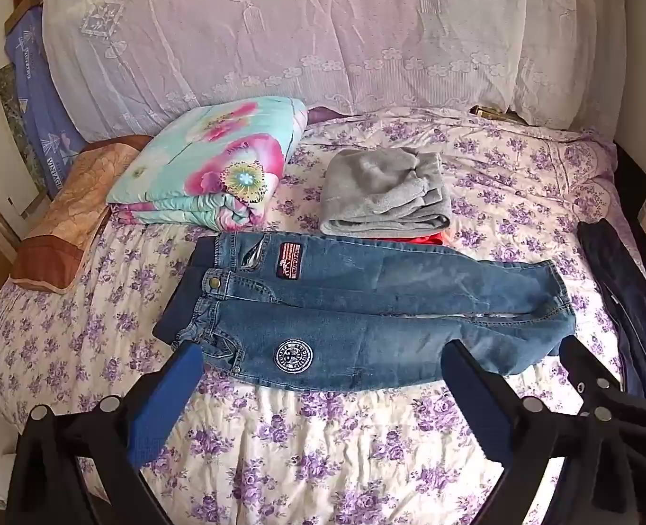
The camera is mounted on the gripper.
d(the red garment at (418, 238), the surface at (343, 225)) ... 0.139 m.
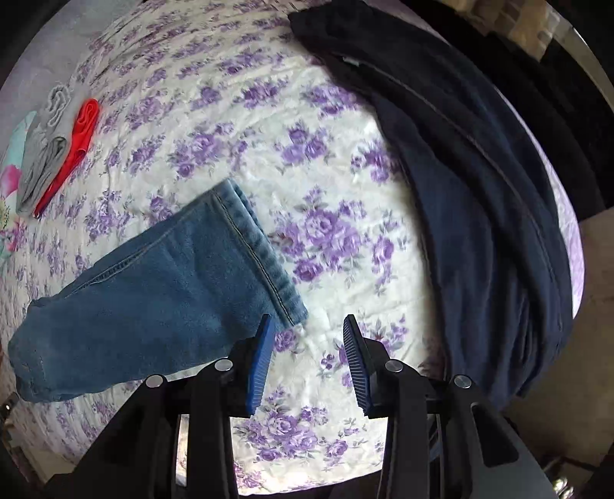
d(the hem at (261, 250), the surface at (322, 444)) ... 0.173 m.
